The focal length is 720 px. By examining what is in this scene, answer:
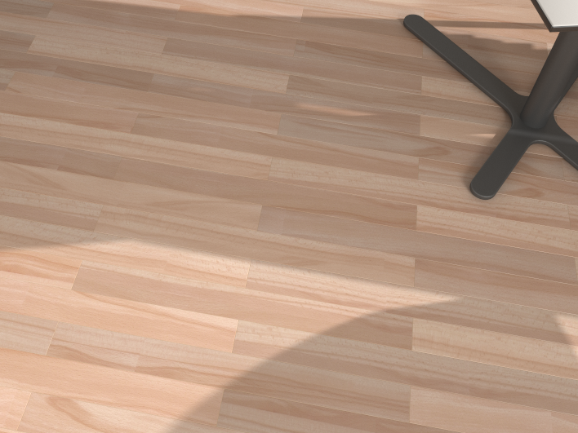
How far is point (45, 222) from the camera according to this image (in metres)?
1.86

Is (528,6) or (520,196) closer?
(520,196)

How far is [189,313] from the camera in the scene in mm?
1749

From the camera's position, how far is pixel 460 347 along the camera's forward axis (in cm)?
176

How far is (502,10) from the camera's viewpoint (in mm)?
2499

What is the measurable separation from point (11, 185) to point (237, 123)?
0.66 metres

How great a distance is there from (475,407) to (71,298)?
0.97 m

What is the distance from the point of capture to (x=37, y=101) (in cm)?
209

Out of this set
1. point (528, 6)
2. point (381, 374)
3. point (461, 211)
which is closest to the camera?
point (381, 374)

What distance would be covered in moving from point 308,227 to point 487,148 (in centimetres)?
62

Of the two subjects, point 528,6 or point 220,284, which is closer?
point 220,284

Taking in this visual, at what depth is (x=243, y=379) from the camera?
1.67 meters

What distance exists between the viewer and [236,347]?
171cm

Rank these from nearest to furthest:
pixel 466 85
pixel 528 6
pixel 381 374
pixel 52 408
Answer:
1. pixel 52 408
2. pixel 381 374
3. pixel 466 85
4. pixel 528 6

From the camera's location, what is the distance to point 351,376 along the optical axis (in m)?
1.69

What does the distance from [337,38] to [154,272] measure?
1039 millimetres

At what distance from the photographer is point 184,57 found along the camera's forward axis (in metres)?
2.24

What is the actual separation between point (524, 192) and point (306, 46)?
820mm

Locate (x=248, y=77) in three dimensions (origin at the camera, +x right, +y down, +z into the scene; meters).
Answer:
(-0.13, -0.44, 2.22)

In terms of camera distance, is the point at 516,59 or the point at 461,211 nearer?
the point at 461,211

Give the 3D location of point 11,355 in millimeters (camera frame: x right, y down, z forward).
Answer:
(-632, 315, 1655)

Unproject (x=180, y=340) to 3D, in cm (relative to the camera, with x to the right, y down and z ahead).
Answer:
(-25, 29, 171)

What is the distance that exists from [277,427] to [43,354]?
56 cm
